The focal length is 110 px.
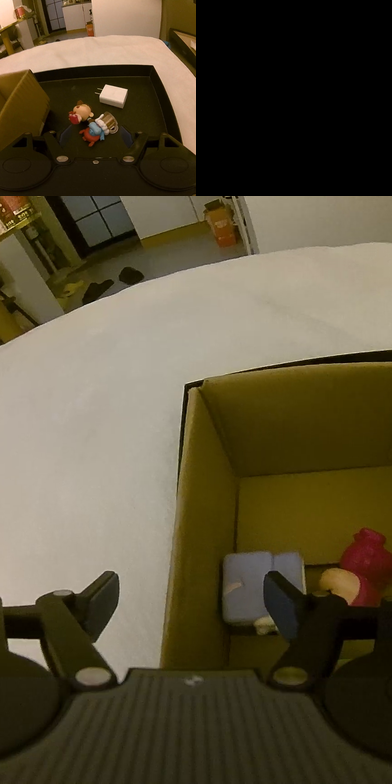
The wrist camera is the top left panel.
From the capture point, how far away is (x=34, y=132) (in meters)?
0.145

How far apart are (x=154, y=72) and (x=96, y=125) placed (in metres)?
0.171

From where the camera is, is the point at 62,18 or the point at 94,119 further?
the point at 62,18

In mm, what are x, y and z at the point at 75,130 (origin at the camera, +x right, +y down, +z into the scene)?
(-37, 53, 178)

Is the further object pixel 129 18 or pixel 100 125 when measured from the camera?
pixel 129 18

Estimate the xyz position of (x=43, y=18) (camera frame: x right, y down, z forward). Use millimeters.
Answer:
(-1482, -2210, 2256)

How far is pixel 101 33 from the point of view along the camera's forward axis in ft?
4.259

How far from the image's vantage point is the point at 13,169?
0.120 feet

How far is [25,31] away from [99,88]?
184.6cm

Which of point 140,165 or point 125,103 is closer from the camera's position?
point 140,165

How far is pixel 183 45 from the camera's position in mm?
357

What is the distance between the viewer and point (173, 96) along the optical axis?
21.1cm

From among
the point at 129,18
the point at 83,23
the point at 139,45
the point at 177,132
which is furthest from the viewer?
the point at 83,23

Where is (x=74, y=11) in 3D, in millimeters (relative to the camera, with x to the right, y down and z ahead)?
(-506, -1898, 1885)

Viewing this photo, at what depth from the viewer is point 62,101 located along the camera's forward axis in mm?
221

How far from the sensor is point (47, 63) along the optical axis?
14.57 inches

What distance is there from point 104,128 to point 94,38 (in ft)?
1.615

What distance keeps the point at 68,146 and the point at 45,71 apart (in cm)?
19.0

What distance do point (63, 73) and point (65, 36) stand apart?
230.8cm

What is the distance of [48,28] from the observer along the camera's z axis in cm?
253.7

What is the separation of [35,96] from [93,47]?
0.347 m

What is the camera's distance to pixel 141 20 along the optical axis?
1.096 metres

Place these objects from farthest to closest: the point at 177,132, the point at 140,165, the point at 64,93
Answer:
the point at 64,93, the point at 177,132, the point at 140,165
